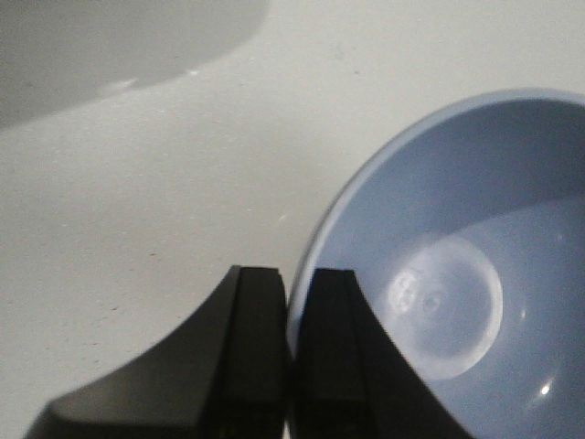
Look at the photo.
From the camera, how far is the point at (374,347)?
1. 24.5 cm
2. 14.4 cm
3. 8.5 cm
3
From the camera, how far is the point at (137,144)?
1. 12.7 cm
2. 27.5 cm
2
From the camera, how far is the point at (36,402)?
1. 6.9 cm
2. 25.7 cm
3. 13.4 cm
2
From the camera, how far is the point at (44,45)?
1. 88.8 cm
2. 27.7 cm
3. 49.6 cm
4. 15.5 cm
2
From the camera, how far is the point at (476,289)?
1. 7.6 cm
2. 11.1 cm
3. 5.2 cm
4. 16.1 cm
4
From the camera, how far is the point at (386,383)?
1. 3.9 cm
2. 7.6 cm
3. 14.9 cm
2
